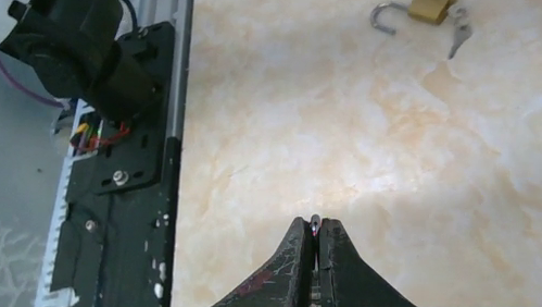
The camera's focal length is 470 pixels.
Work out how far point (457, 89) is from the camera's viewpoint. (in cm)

36.4 cm.

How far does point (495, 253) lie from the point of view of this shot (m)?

0.297 m.

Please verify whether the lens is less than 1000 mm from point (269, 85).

Yes.

